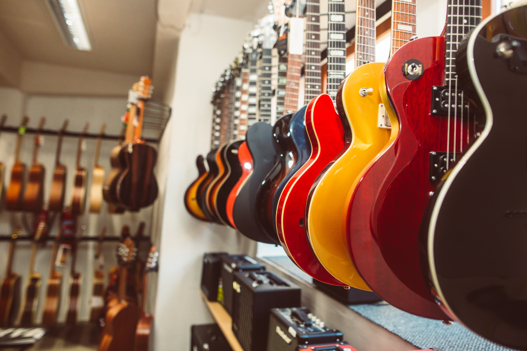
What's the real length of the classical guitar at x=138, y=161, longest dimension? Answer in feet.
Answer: Estimated 2.8 feet.
